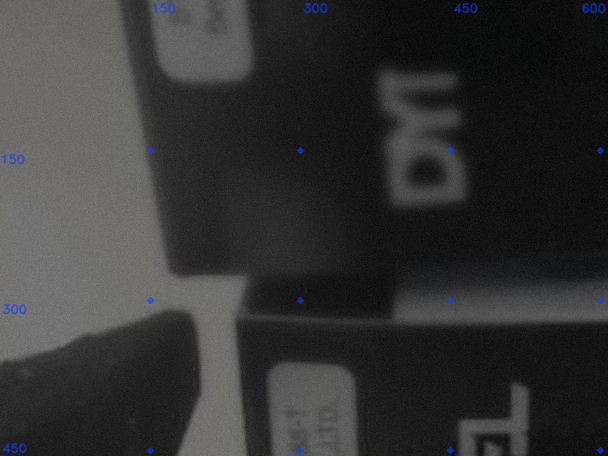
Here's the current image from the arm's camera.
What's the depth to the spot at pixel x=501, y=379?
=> approx. 132 mm
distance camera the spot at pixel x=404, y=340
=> approx. 131 mm
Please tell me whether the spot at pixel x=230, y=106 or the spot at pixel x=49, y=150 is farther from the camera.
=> the spot at pixel x=49, y=150
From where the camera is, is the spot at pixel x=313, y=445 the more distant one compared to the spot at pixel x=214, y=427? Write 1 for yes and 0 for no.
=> 0
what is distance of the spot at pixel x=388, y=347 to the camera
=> approx. 131 mm
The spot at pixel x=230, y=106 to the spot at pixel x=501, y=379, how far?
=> approx. 34 mm
